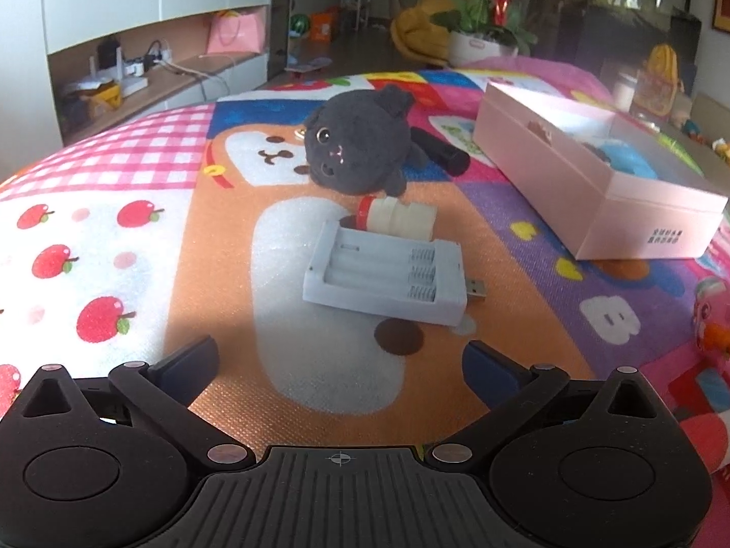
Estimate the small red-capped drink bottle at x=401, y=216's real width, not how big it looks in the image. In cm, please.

1.9 cm wide.

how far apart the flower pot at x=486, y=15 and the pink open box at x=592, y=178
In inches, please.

It comes to 47.8 in.

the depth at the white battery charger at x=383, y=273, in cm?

It's 18.8 cm away.

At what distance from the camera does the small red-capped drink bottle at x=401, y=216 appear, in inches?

8.3 in or so.

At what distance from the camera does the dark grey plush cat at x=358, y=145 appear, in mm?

The dark grey plush cat at x=358, y=145 sits about 220 mm away.

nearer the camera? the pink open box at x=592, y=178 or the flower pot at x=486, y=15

Pretty sure it's the pink open box.

